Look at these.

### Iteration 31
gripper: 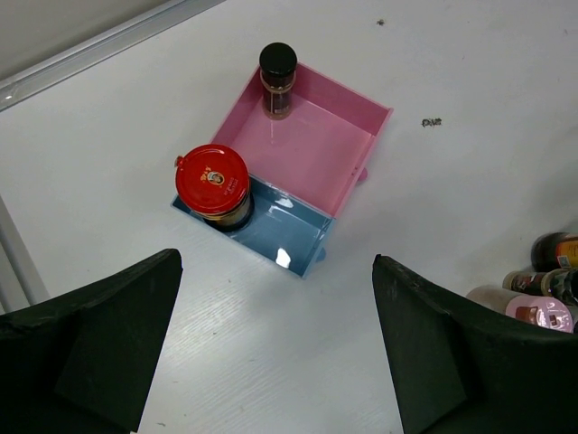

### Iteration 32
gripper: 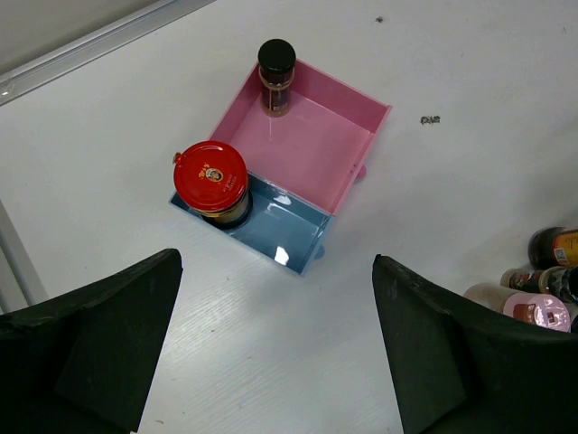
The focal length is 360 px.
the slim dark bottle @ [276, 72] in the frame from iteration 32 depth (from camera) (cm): 38
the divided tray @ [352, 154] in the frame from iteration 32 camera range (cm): 47
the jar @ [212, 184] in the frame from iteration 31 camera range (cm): 32
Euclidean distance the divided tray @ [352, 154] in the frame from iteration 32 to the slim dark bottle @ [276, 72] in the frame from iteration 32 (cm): 15
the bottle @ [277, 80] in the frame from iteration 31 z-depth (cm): 39
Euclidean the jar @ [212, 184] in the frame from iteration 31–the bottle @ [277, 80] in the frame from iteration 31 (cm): 15
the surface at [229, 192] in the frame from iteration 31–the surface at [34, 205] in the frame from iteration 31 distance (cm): 30
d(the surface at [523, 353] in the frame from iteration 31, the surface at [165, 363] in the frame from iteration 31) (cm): 44
